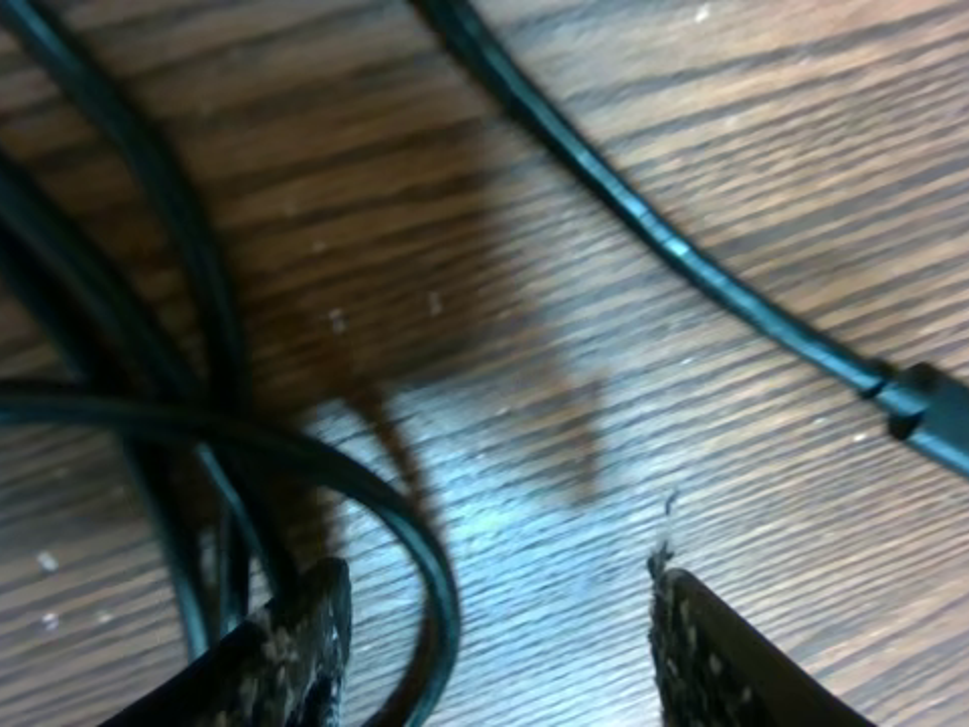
- fingertip aim correction toward the plug at (947, 421): 7 cm to the right, 2 cm up
